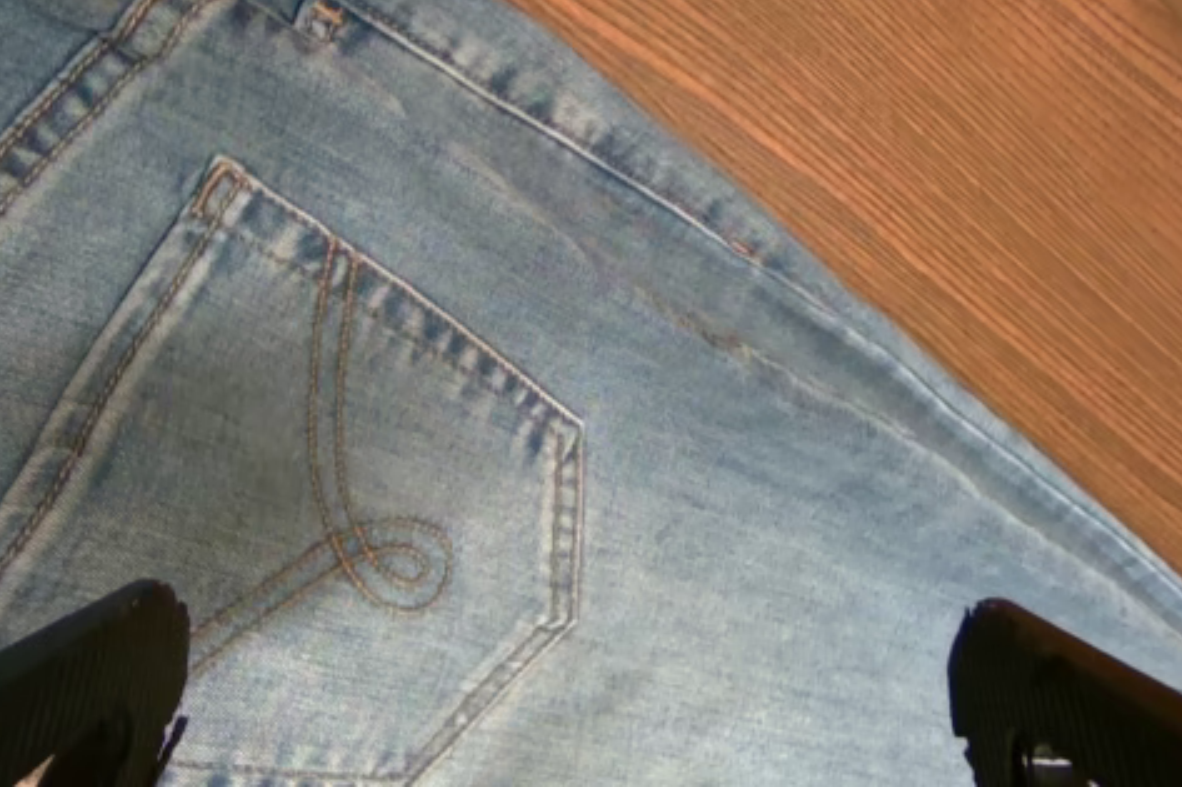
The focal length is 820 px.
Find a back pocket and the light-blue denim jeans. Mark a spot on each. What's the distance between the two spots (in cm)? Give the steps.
Back pocket: at (308, 460), depth: about 22.2 cm
Light-blue denim jeans: at (286, 321), depth: about 21.8 cm
Gap across the image: about 3.9 cm
Depth gap = 22.2 - 21.8 = 0.4 cm
Straight-line distance = sqrt(gap across the image^2 + depth gap^2) = sqrt(3.9^2 + 0.4^2) = 3.9 cm
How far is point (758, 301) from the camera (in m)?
0.274
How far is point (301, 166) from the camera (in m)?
0.217
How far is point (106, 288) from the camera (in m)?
0.201
